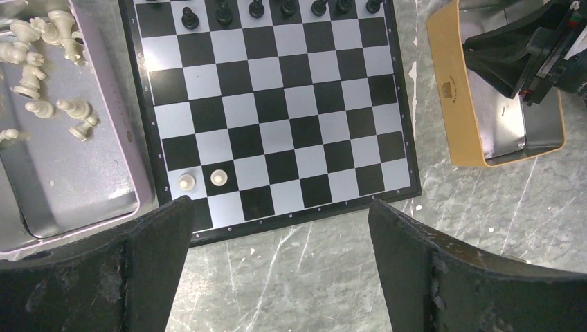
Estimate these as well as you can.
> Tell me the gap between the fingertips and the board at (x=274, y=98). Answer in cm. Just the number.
18.1
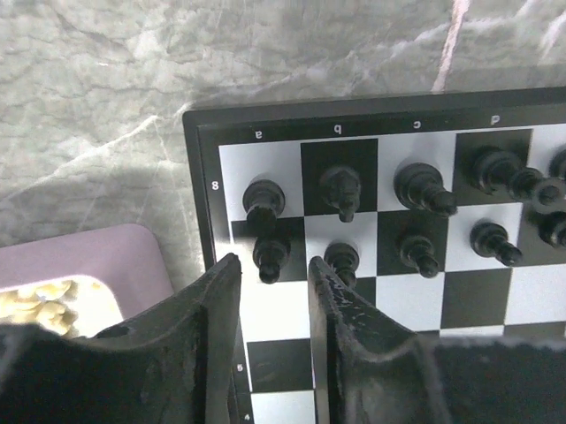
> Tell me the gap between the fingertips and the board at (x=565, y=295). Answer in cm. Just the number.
14.3
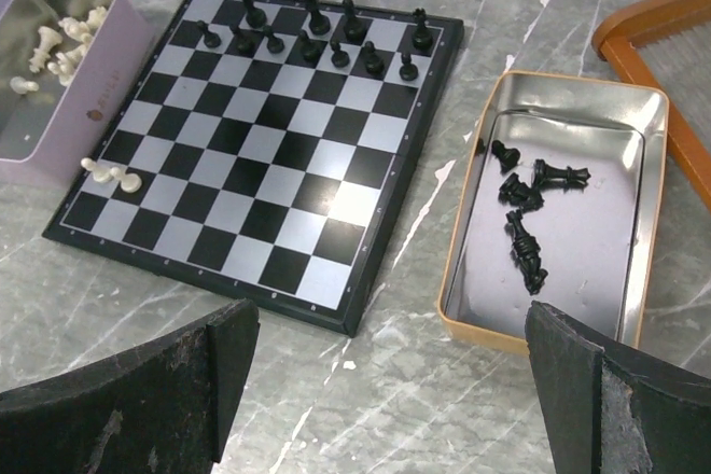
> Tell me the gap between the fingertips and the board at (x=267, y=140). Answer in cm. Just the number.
28.3
